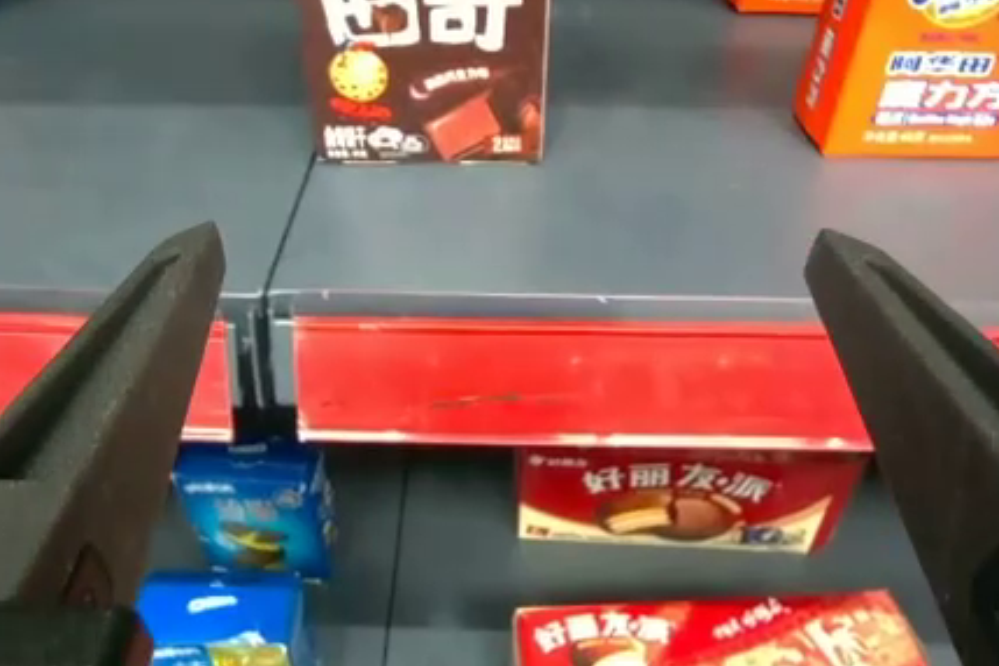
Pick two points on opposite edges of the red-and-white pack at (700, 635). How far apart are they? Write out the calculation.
Actual size ≈ 23.9 cm
Edge pixels: (515, 635), (914, 635)
Size in the image = 914 - 515 = 399 px
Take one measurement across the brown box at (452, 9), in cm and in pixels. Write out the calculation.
Actual size ≈ 9.0 cm
Edge pixels: (301, 9), (548, 9)
Size in the image = 548 - 301 = 247 px
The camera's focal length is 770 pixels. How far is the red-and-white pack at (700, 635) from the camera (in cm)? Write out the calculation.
Depth = focal length · actual size / size in the image = 770 · 23.9 / 399 = 46.1 cm
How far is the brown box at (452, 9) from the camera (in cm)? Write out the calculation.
Depth = focal length · actual size / size in the image = 770 · 9.0 / 247 = 28.1 cm
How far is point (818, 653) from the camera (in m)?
0.45
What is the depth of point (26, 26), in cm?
43.0
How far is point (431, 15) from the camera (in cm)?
27.9
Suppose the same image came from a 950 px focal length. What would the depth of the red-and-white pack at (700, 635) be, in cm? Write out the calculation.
Depth = focal length · actual size / size in the image = 950 · 23.9 / 399 = 56.9 cm
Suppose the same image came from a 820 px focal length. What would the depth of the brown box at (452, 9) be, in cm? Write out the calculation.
Depth = focal length · actual size / size in the image = 820 · 9.0 / 247 = 29.9 cm
